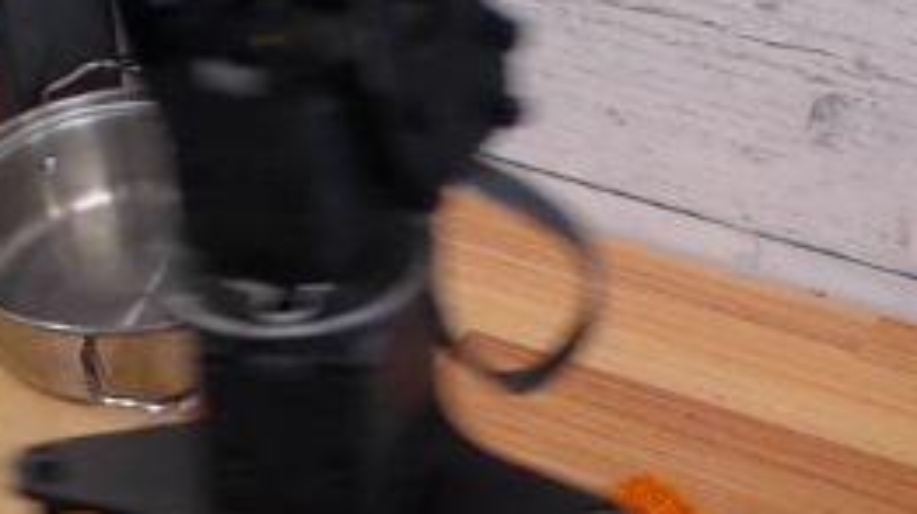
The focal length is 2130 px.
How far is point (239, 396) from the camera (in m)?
0.319
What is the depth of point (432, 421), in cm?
35.6
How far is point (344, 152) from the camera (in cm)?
28.9
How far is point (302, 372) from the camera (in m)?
0.314
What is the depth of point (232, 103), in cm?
28.8
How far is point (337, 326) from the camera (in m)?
0.300
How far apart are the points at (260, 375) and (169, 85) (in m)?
0.046
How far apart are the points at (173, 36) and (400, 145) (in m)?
0.037
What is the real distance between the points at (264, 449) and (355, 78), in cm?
6.4
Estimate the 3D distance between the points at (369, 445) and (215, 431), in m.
0.024
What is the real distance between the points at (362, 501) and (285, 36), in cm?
7.3
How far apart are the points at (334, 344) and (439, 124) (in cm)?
3.4
